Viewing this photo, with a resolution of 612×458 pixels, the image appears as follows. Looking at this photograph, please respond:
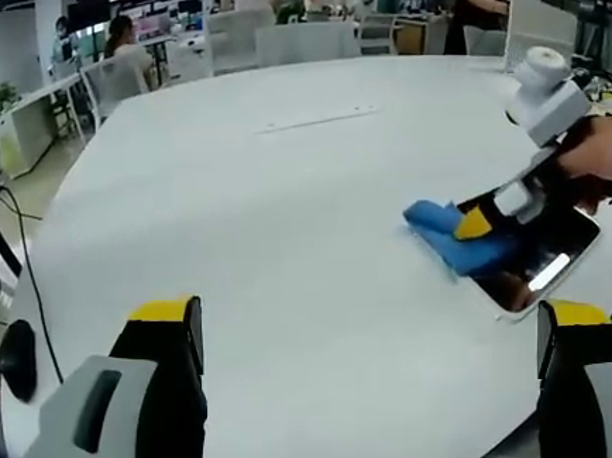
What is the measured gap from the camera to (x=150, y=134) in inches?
27.00

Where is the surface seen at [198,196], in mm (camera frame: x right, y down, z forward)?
(-169, -45, 443)

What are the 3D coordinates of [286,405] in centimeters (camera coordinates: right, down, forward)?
(-2.2, 14.3, 21.3)

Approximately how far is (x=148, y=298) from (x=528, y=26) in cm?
154.6

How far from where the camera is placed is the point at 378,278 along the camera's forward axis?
0.297m

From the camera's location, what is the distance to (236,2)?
1.865m

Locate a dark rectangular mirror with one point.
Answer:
(547,258)

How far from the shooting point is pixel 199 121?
2.295 ft

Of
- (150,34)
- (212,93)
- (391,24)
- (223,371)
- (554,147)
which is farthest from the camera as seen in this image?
(391,24)

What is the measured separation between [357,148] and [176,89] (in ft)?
3.066

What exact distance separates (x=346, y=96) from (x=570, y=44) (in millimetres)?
1471

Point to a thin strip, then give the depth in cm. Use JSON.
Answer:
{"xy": [316, 117], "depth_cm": 63.5}

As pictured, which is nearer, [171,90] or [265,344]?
[265,344]

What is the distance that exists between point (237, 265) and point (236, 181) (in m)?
0.179

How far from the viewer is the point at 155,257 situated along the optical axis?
0.355 meters

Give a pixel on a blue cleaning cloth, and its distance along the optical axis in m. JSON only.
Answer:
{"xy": [447, 233], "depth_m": 0.288}

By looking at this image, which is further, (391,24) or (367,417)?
(391,24)

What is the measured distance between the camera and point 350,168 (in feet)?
1.508

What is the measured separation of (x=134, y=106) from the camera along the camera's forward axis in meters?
0.961

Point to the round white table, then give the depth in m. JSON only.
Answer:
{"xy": [271, 216], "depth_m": 0.391}

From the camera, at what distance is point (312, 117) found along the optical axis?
63.6 centimetres
